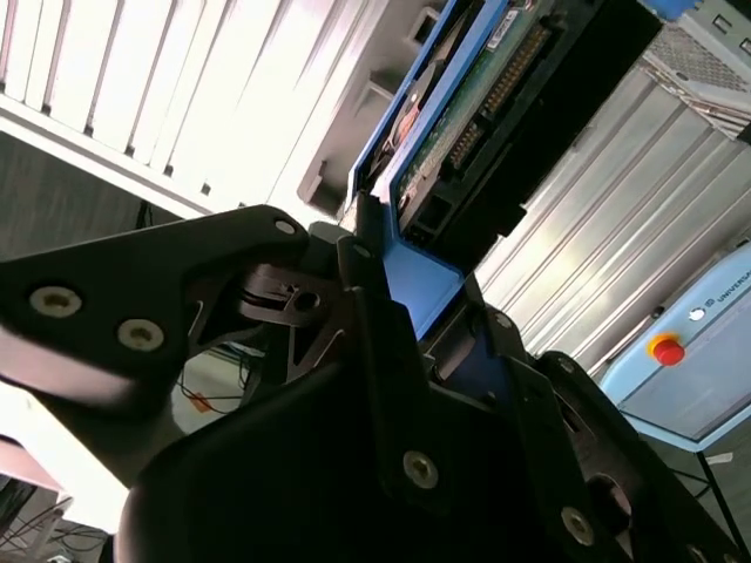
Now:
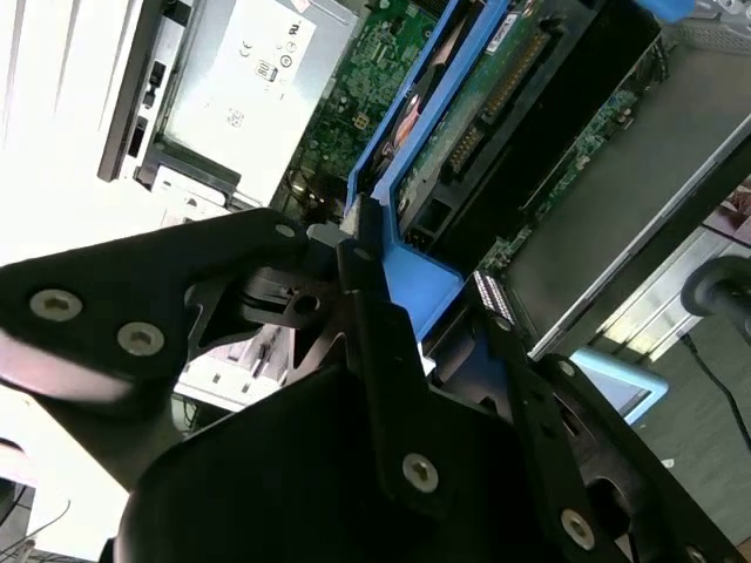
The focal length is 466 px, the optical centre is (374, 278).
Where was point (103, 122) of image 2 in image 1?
out of view
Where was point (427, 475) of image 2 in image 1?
on the gripper
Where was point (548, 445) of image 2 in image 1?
on the gripper
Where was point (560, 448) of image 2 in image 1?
on the gripper
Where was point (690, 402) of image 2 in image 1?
out of view
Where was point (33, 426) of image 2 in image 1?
on the gripper
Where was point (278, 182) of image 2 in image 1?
out of view
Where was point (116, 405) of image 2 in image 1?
on the gripper
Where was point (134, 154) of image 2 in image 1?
out of view
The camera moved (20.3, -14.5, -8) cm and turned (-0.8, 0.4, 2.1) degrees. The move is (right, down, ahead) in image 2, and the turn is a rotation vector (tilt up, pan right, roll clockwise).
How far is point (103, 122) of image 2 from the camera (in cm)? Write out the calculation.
Match in image 1: out of view, so can't triangulate
Estimated depth ~ 26.7 cm
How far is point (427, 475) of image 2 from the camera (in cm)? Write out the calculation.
Match in image 1: it moves with the camera, so can't triangulate
Estimated depth ~ 6.5 cm
